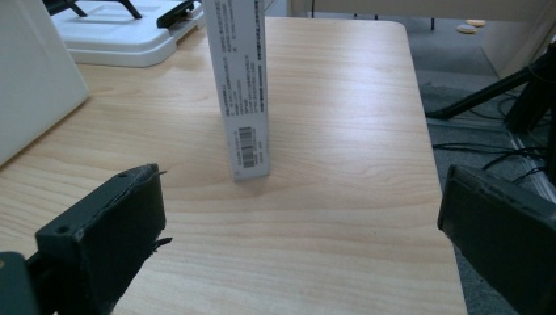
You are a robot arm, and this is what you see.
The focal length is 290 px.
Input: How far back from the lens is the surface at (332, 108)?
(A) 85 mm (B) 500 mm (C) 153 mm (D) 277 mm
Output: (D) 277 mm
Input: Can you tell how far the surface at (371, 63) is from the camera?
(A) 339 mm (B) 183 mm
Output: (A) 339 mm
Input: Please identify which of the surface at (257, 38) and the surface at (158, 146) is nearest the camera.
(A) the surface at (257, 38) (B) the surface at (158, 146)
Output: (A) the surface at (257, 38)
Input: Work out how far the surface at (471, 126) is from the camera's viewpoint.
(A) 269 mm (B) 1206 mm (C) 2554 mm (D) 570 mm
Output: (B) 1206 mm
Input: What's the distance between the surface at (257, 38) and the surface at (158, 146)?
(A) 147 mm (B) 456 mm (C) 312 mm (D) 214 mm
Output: (A) 147 mm
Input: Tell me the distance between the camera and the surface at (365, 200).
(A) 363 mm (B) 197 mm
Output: (B) 197 mm
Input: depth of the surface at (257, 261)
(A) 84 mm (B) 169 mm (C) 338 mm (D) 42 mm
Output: (B) 169 mm
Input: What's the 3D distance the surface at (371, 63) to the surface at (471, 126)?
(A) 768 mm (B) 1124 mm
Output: (B) 1124 mm
